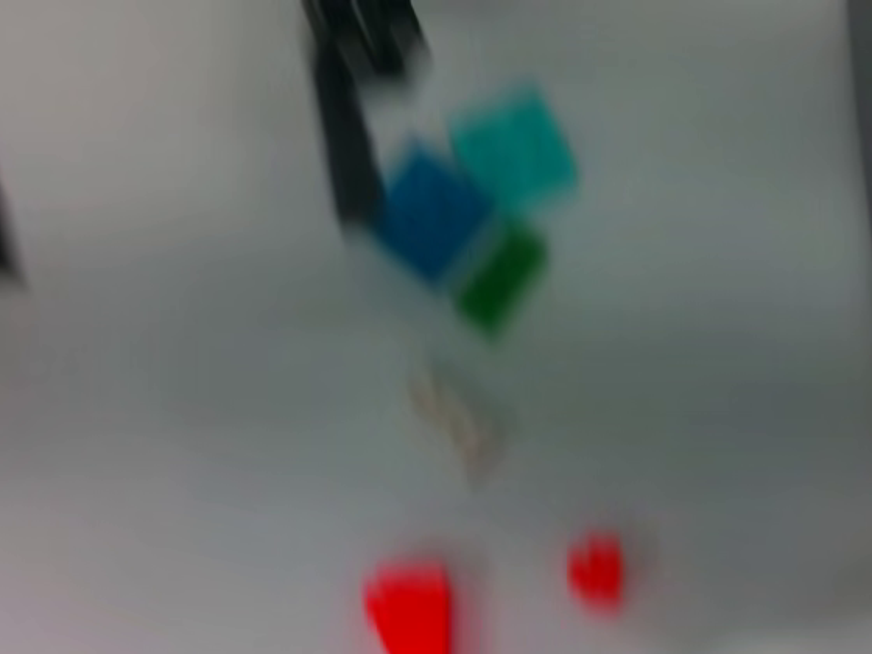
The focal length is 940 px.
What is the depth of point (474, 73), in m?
0.321
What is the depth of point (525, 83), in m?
0.320
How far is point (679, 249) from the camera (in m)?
0.303
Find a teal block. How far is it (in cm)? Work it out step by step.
Pixel: (509, 144)
Edge pixels: (467, 174), (561, 132)
Size in pixels = √((561 - 467)² + (174 - 132)²) = 103 px
Actual size ≈ 3.5 cm
Depth = focal length × actual size / size in pixels = 940 × 3.5 / 103 = 31.9 cm
